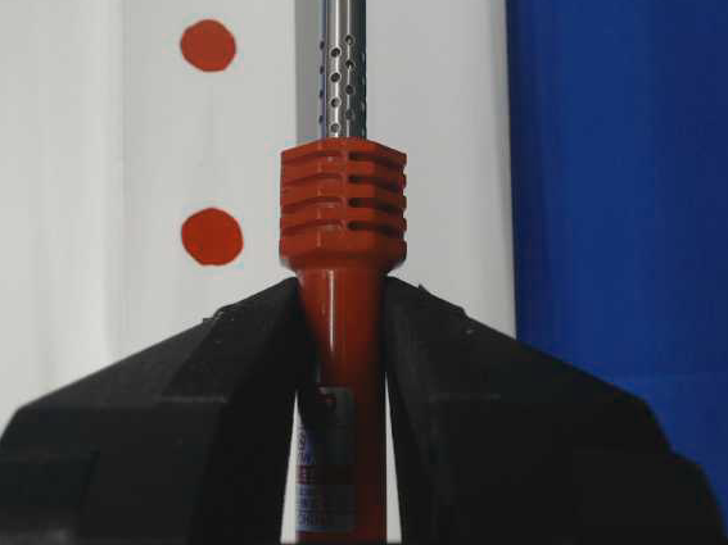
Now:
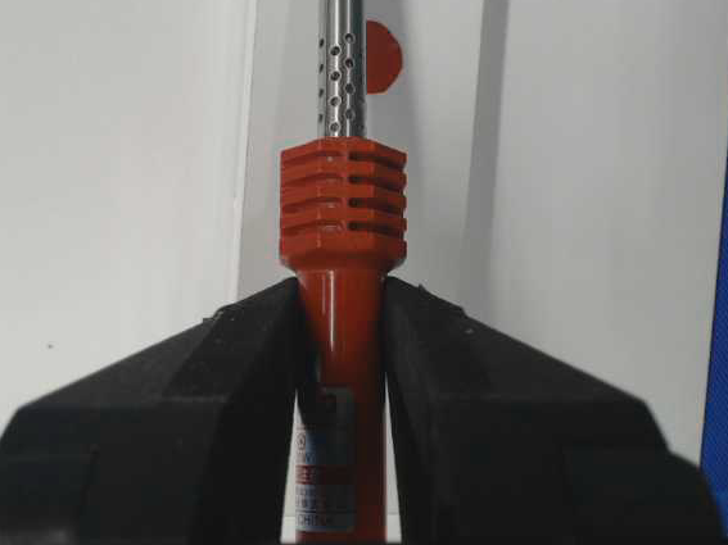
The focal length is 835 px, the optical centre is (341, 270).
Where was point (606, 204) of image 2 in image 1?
[418, 157]
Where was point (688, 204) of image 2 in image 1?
[484, 154]
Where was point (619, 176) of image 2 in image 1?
[427, 136]
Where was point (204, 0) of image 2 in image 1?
[94, 21]
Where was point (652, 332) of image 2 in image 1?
[466, 254]
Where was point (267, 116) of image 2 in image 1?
[144, 99]
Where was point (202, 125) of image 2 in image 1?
[97, 112]
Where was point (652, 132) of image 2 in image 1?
[450, 101]
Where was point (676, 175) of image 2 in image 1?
[471, 133]
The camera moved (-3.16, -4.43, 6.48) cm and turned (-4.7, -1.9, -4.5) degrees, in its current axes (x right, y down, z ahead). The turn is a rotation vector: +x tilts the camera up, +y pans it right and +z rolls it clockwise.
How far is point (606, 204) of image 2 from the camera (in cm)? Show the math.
Match in image 1: (418, 157)
Lens distortion: small
With the camera's turn undone = (418, 157) rotated by (4.7, 1.9, 4.5) degrees = (459, 93)
Parallax in x = 459 - 606 = -147 px
Pixels from centre = 459 - 341 = 118 px
Depth = (focal length × move right - pixels from centre × move ahead) / parallax = (835 × (-3.16) - 118 × 6.48) / (-147) = (-2638.6 - 764.64) / (-147) = -3403.24 / (-147) = 23.2 cm
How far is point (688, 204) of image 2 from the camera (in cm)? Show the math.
Match in image 1: (484, 154)
Lens distortion: small
With the camera's turn undone = (484, 154) rotated by (4.7, 1.9, 4.5) degrees = (527, 95)
Parallax in x = 527 - 688 = -161 px
Pixels from centre = 527 - 341 = 186 px
Depth = (focal length × move right - pixels from centre × move ahead) / parallax = (835 × (-3.16) - 186 × 6.48) / (-161) = (-2638.6 - 1205.28) / (-161) = -3843.88 / (-161) = 23.9 cm
